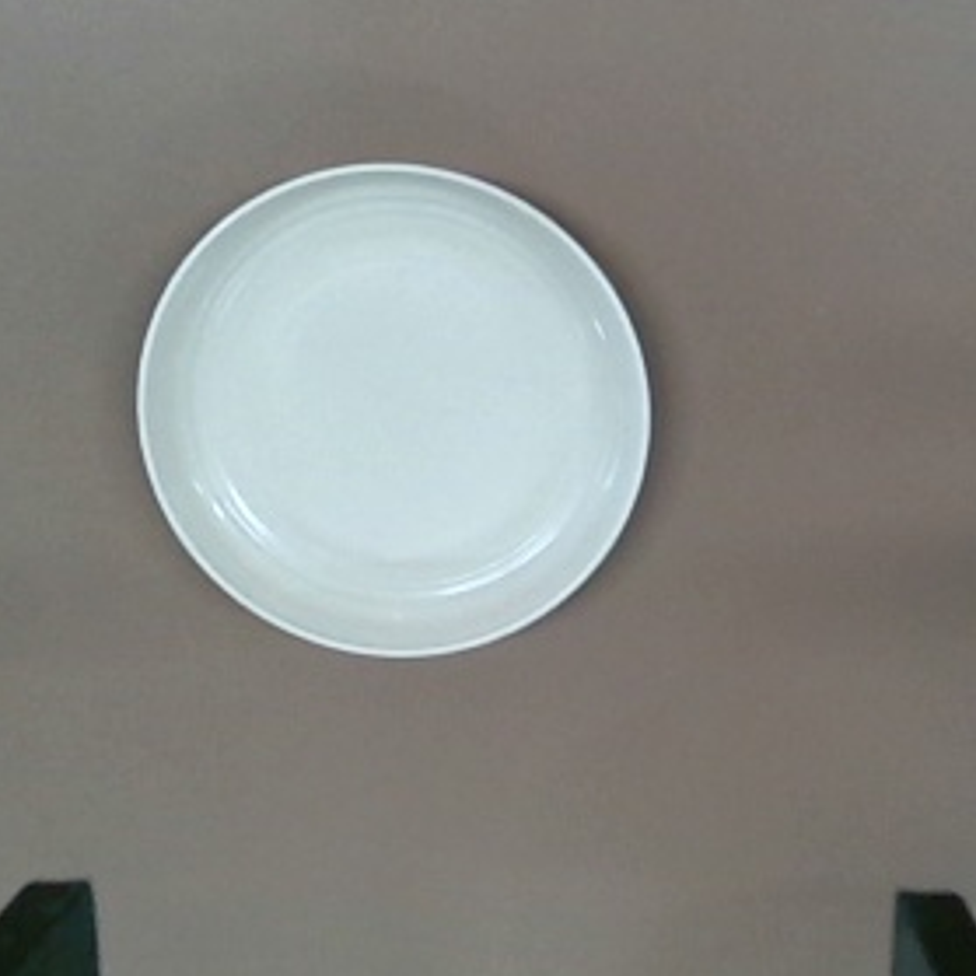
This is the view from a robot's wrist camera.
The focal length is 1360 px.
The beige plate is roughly 20.1 cm across.
